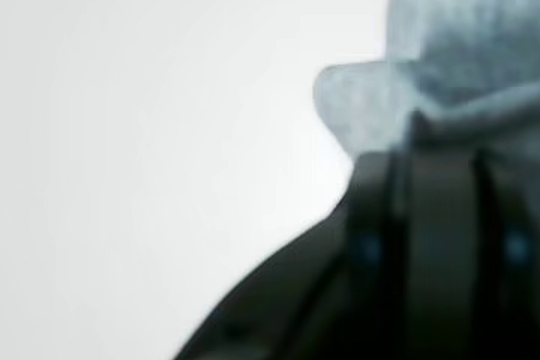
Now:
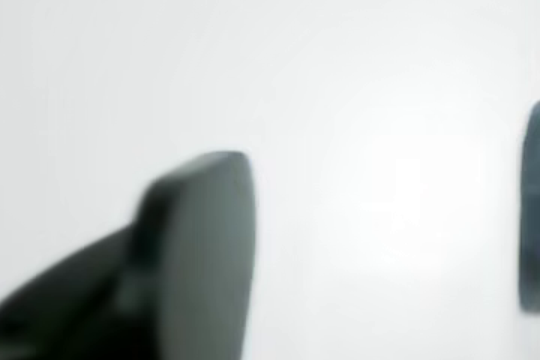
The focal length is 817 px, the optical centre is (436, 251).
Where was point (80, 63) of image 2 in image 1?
out of view
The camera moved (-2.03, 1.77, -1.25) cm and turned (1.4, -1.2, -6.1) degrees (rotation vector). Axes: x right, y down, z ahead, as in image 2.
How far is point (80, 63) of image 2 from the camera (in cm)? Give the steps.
In image 1: out of view, so can't triangulate
Estimated depth ≈ 23.4 cm
